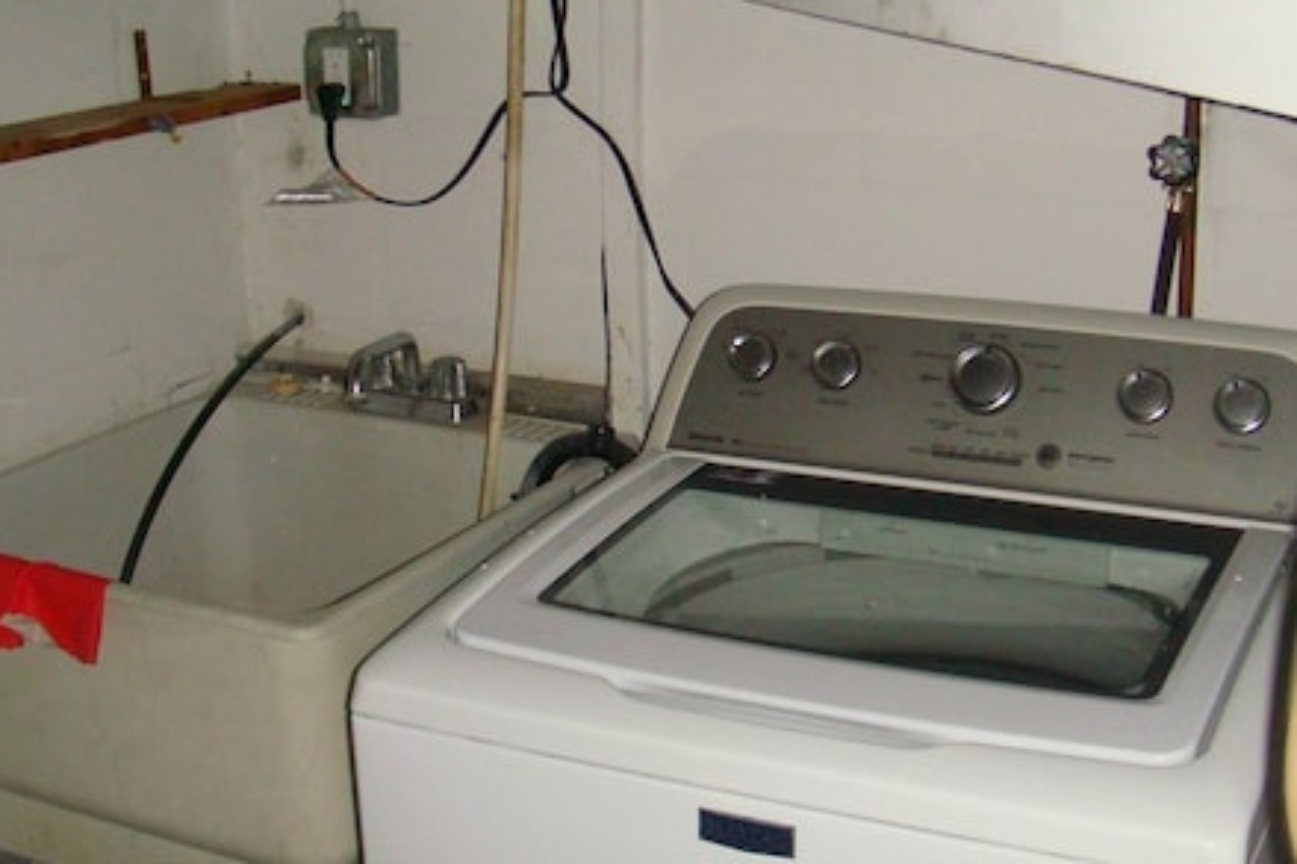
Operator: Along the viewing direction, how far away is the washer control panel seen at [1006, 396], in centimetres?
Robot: 222.0cm
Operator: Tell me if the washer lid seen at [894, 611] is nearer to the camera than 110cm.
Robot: no
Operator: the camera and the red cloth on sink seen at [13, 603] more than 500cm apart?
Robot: no
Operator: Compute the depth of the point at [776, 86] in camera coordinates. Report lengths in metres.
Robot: 2.559m
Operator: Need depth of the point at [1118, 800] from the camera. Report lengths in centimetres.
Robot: 176.6cm
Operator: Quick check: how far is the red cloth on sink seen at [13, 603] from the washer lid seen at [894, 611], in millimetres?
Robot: 776mm
